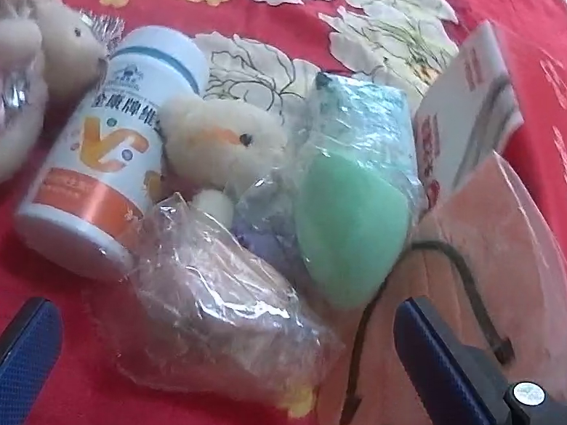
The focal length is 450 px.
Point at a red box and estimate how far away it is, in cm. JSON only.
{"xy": [561, 175], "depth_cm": 13.6}
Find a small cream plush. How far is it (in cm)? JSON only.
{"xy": [227, 139], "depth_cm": 16.7}
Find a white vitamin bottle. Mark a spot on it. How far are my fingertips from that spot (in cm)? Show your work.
Where the fingertips would meet: at (235, 301), depth ≈ 12.9 cm
White vitamin bottle: at (110, 160), depth ≈ 15.5 cm
Ahead = object depth - fingertip depth = 15.5 - 12.9 = 2.6 cm
Right of the fingertips ≈ -4.4 cm
Down from the fingertips ≈ -4.3 cm
Total distance = √(ahead² + right² + down²) = √(2.6² + (-4.4)² + (-4.3)²) = 6.7 cm
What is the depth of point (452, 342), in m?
0.086
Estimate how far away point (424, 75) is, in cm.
29.5
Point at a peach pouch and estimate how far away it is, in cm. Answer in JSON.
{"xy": [481, 262], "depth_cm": 12.2}
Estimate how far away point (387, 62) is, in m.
0.280
